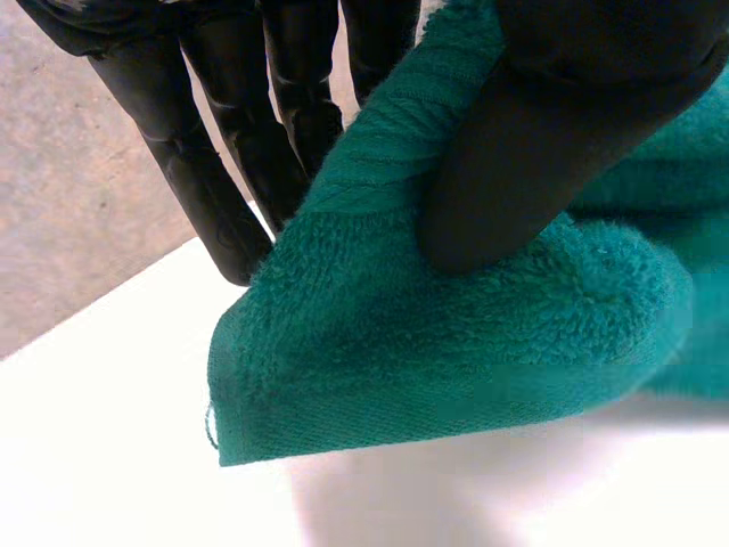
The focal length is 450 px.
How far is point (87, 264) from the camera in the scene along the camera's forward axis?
59.0 cm

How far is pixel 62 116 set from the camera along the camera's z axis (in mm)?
533

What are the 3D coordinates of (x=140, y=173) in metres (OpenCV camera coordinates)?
(-0.299, -0.138, 0.591)

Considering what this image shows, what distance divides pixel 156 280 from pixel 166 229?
9.3 centimetres

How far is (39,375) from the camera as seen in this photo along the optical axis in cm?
46.2

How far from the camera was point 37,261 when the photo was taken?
562 millimetres

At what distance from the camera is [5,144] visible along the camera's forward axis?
1.689 feet

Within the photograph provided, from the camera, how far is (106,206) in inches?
22.93

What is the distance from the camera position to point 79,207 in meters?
0.568

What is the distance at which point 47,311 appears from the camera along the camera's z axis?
58.3 centimetres

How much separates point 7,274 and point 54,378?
0.207 m

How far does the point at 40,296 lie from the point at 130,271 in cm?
11.0

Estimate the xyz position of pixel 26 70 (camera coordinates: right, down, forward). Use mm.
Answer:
(-386, -237, 506)

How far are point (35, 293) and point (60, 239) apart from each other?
0.077m

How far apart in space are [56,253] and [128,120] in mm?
195

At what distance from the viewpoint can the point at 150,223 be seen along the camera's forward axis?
615 mm

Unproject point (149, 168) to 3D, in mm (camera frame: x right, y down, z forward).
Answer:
(-288, -146, 594)
